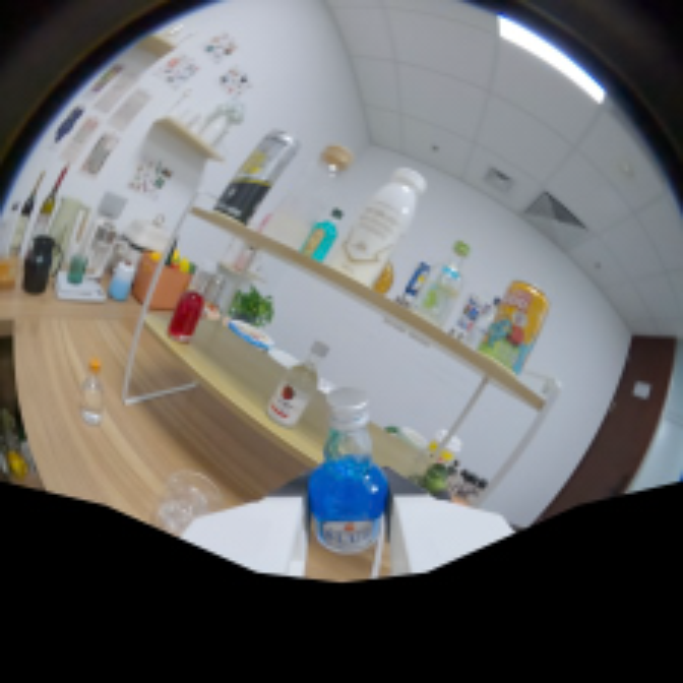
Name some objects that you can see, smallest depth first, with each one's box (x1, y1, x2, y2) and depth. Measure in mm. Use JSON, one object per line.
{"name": "yellow beverage can", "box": [479, 281, 549, 375], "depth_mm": 214}
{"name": "clear drinking glass", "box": [152, 470, 226, 537], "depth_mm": 224}
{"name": "clear liquor bottle", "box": [415, 241, 470, 326], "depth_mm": 238}
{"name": "white plastic bottle", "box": [329, 168, 427, 287], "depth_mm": 242}
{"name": "clear liquor bottle", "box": [268, 342, 329, 427], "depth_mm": 268}
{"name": "black silver can", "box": [213, 131, 299, 223], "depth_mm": 269}
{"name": "red liquid bottle", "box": [168, 271, 207, 342], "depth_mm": 301}
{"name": "two-tier wooden shelf", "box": [122, 204, 561, 494], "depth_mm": 310}
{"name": "teal bottle", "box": [302, 207, 342, 262], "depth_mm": 371}

